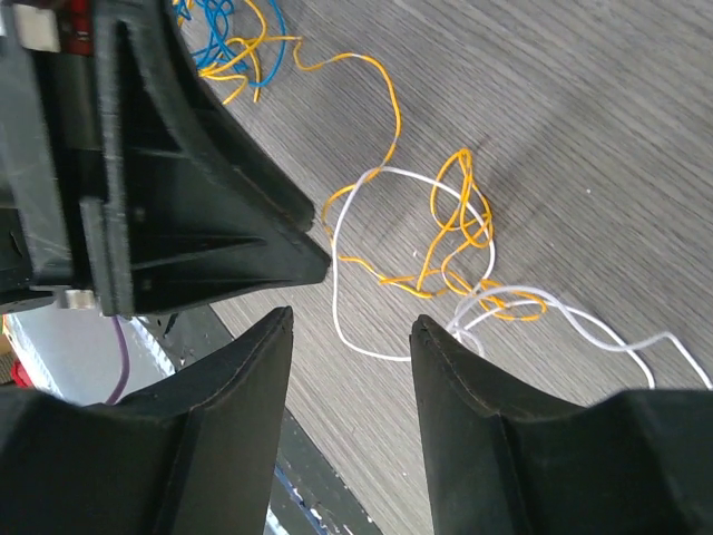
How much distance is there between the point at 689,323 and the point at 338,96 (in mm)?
186

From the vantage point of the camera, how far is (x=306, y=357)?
298mm

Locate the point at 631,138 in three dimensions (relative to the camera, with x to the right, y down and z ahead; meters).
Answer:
(0.099, -0.046, 0.156)

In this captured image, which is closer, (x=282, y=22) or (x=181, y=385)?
(x=181, y=385)

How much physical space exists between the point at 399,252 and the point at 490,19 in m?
0.11

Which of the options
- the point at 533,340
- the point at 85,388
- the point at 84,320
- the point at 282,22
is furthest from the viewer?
the point at 85,388

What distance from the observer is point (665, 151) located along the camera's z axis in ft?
0.50

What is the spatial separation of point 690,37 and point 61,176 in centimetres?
19.7

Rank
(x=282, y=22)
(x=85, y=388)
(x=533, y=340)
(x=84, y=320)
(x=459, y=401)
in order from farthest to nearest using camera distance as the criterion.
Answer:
(x=85, y=388), (x=84, y=320), (x=282, y=22), (x=533, y=340), (x=459, y=401)

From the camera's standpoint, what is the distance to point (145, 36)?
10.1cm

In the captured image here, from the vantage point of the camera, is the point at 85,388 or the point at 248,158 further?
the point at 85,388

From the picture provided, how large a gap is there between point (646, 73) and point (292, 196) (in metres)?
0.14

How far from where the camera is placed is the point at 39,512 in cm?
3.7

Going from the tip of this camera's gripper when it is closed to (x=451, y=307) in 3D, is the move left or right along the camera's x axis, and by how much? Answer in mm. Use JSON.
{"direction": "right", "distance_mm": 50}

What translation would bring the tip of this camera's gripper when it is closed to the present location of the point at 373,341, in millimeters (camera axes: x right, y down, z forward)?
(12, 26, 109)

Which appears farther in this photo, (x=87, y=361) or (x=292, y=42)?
(x=87, y=361)

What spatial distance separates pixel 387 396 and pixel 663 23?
21.5cm

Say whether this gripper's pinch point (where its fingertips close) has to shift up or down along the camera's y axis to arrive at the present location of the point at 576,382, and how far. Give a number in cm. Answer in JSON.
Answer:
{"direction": "down", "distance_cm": 3.3}

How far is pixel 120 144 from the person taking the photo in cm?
11.3

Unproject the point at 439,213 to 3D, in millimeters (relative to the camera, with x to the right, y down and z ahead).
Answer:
(39, -26, 211)

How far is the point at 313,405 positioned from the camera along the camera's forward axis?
12.10 inches

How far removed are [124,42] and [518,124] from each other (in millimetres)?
144

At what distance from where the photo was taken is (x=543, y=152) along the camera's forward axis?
176 millimetres

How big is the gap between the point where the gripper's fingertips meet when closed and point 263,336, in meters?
0.04

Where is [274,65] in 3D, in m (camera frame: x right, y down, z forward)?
(-0.048, -0.116, 0.249)

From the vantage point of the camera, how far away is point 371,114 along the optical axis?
219 millimetres

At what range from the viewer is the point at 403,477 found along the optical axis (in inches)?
10.68
